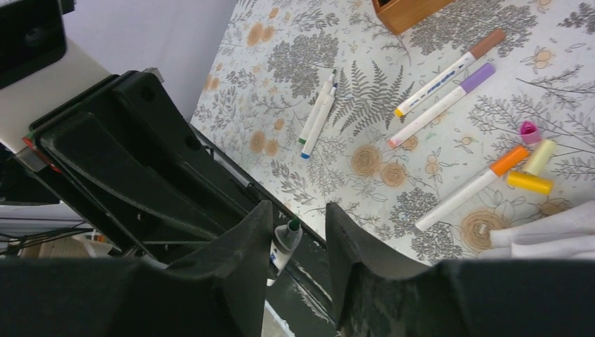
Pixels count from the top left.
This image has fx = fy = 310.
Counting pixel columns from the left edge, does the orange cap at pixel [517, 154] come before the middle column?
no
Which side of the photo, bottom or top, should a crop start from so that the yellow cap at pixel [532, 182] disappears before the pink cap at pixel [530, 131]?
bottom
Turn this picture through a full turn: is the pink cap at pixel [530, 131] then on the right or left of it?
right
